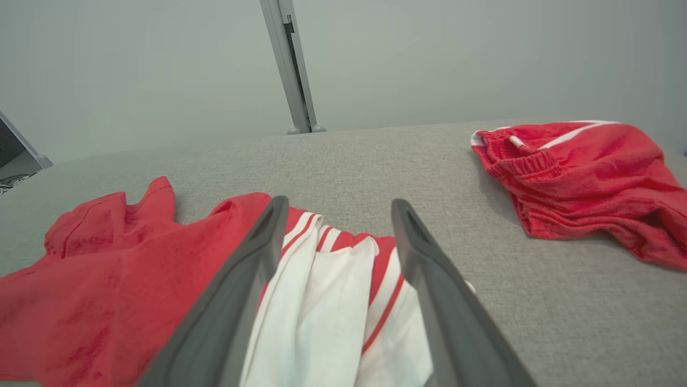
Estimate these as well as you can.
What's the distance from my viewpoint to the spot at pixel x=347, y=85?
0.654 m
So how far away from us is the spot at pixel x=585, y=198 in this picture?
0.196 m
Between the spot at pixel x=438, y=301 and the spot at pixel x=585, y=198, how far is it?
0.208 m
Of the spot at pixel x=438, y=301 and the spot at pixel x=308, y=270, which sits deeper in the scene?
The spot at pixel x=308, y=270
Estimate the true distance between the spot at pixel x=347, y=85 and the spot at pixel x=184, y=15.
0.402 m
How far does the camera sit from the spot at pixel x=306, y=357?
0.142 m
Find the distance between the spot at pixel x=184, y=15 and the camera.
0.586 m
